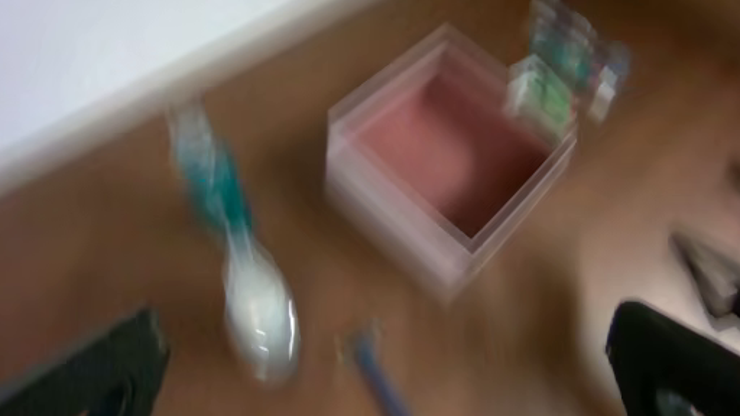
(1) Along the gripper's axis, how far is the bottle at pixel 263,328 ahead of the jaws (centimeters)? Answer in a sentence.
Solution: To be level with the bottle at pixel 263,328, the gripper must still advance 18.5 centimeters.
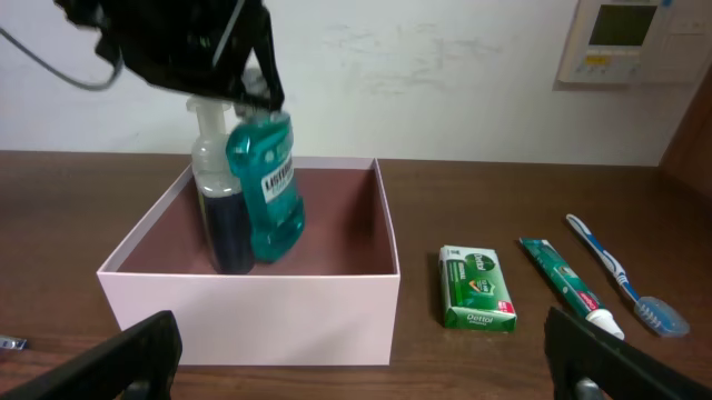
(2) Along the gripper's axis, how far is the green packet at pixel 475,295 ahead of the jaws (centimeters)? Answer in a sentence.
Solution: To be level with the green packet at pixel 475,295, the gripper must still advance 17.5 centimeters.
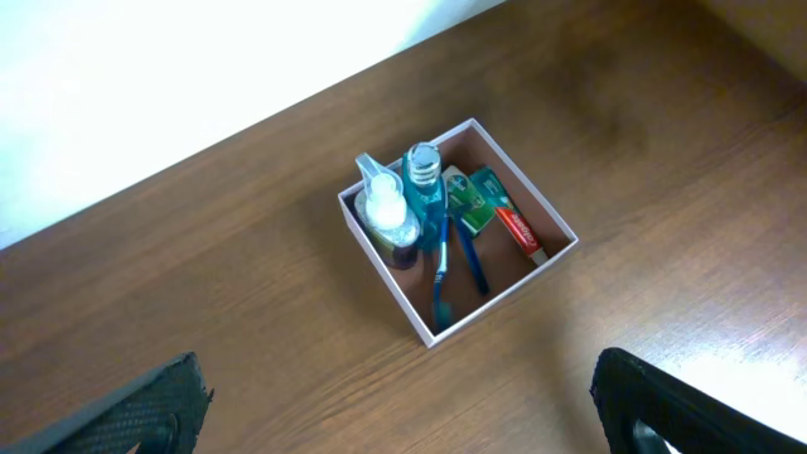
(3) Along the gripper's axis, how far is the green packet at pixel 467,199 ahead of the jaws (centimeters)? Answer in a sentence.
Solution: To be level with the green packet at pixel 467,199, the gripper must still advance 41.6 centimeters.
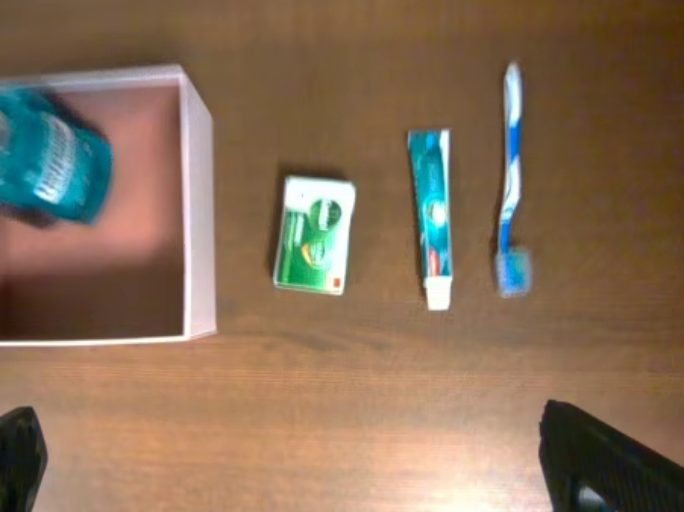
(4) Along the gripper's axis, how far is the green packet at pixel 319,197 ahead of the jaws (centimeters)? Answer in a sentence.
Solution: To be level with the green packet at pixel 319,197, the gripper must still advance 30.6 centimeters.
